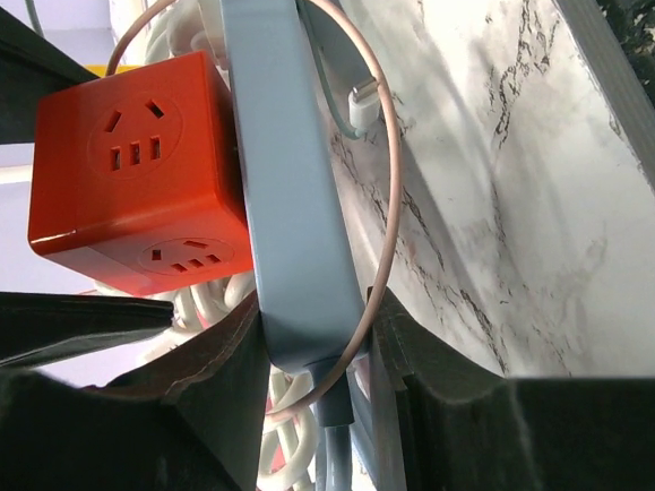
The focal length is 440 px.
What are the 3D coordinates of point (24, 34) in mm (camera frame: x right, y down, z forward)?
(-98, -68, 145)

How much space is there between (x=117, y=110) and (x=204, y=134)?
32 millimetres

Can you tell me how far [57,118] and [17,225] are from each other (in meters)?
0.671

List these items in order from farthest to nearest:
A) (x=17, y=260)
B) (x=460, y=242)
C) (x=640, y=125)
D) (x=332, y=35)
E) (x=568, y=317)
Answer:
(x=17, y=260), (x=332, y=35), (x=460, y=242), (x=568, y=317), (x=640, y=125)

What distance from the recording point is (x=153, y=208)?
0.127m

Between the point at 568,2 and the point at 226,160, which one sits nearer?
the point at 568,2

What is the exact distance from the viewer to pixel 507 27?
0.115 m

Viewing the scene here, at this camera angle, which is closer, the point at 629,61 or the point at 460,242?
the point at 629,61

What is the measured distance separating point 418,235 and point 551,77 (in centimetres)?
7.6

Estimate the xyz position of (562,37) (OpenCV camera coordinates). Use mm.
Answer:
(56, -50, 102)

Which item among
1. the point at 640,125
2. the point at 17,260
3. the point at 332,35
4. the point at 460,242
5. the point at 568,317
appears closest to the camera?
the point at 640,125

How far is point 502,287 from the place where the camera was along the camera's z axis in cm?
13.7

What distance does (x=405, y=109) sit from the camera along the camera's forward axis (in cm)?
15.8

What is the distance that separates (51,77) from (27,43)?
1.1 cm

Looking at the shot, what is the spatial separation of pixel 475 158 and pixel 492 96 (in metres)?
0.019

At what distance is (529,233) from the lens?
123 mm

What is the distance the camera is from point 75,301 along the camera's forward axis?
0.404 feet

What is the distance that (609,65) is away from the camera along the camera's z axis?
0.099 metres

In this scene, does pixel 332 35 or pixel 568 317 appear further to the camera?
pixel 332 35

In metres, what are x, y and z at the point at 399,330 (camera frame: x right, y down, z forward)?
(0.017, 0.019, 0.101)

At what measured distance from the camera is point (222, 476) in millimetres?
81

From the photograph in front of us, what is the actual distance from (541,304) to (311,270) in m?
0.067

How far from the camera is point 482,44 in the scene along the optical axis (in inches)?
4.84
